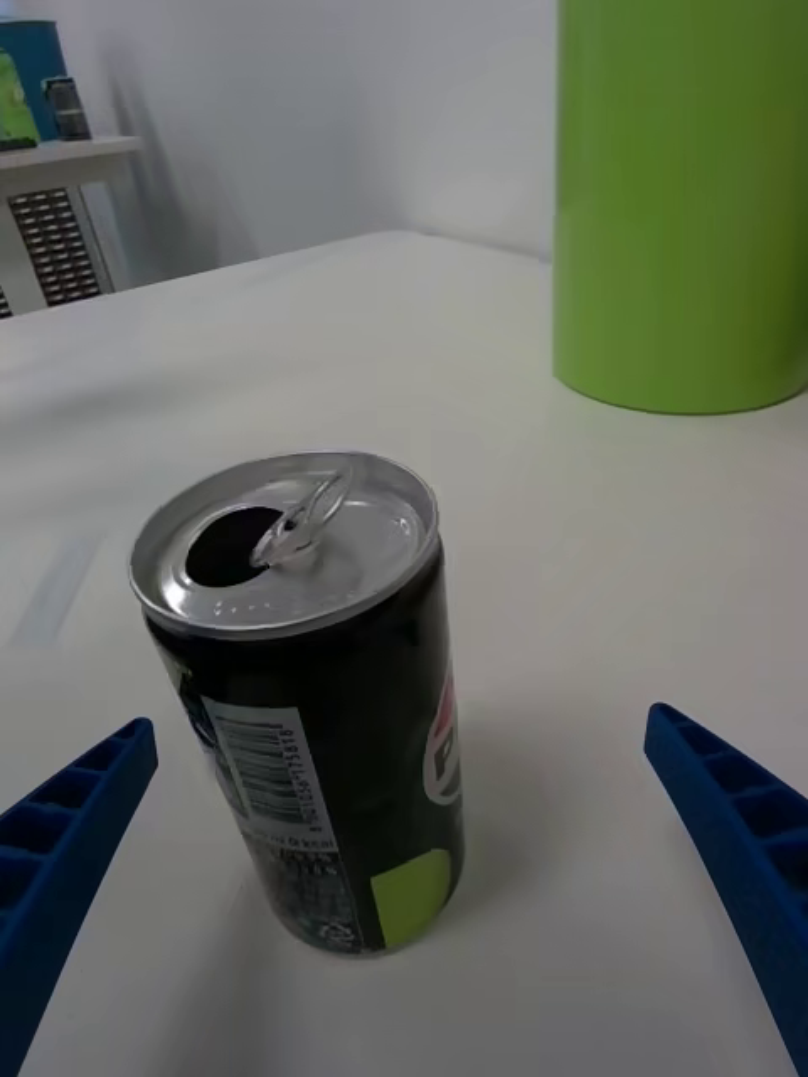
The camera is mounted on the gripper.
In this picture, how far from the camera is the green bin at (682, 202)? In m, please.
about 0.301m
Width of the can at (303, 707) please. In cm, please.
about 4.9cm
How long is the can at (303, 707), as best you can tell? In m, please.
about 0.111m
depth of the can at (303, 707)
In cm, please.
about 10.1cm
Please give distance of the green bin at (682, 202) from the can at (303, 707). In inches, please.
about 12.1in
